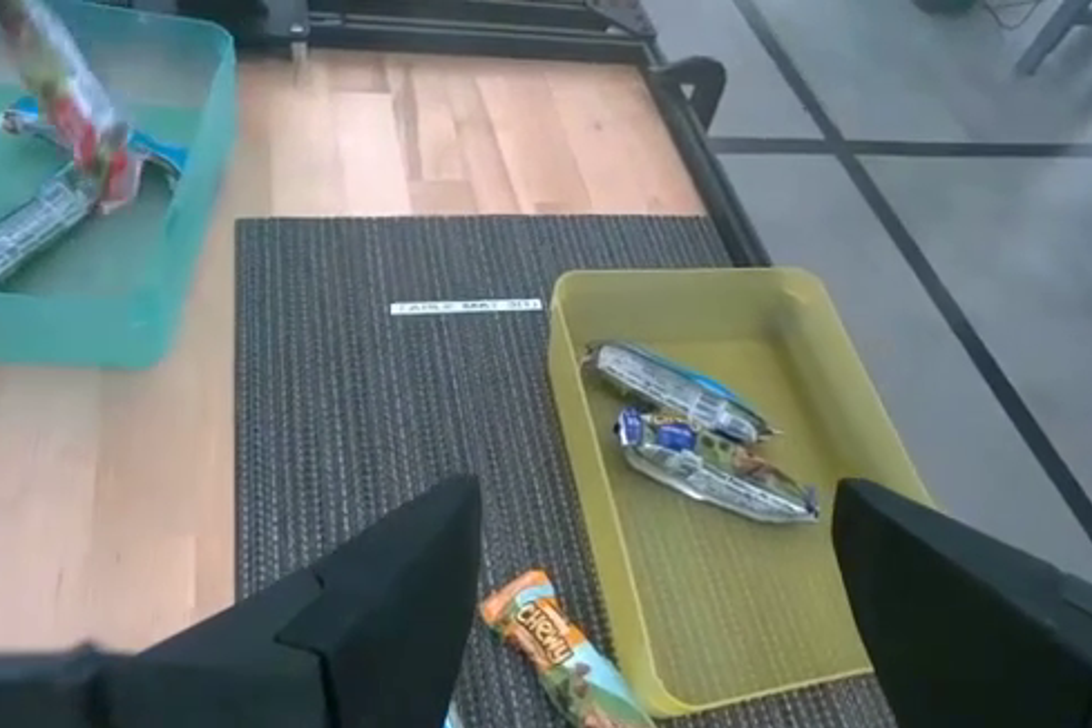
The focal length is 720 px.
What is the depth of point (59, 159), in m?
0.48
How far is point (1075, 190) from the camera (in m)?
2.44
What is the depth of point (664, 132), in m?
0.65
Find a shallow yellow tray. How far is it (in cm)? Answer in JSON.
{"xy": [722, 590], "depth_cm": 41.4}
